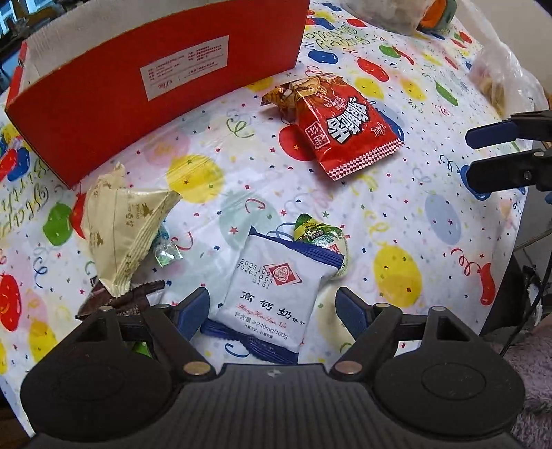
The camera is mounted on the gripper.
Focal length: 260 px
what depth is the spot at (166,312) at
Use inches.
=> 3.8 in.
Along the viewing direction, how far away is the spot at (311,86) in inches?
=> 8.1 in.
Distance of the spot at (369,85) from the lens in inches?
=> 10.7 in.
Where along the depth axis is the spot at (226,131), counting from the camera in inches?
=> 8.5 in.
I want to know how far the spot at (401,298) is from the camera. Use inches.
=> 7.0 in.
I want to know how far the spot at (84,113) is from the camera. Use inches.
=> 5.4 in.
Distance from camera to the spot at (137,158): does it exceed 16 in? Yes or no?
=> No.
Taking depth into account, what's the distance between the spot at (84,113) and the spot at (166,312) in inches?
=> 6.2 in.
